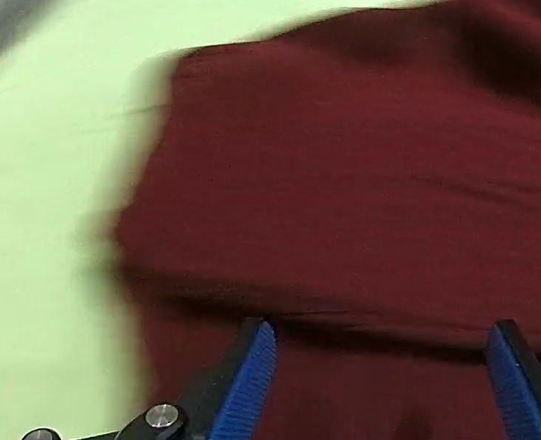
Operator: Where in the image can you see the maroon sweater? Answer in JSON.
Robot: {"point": [463, 187]}
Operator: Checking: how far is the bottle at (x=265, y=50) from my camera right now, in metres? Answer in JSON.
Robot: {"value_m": null}
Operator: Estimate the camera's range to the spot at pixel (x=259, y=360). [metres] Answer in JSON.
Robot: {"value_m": 0.107}
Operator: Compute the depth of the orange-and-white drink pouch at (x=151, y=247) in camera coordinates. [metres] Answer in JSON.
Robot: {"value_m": null}
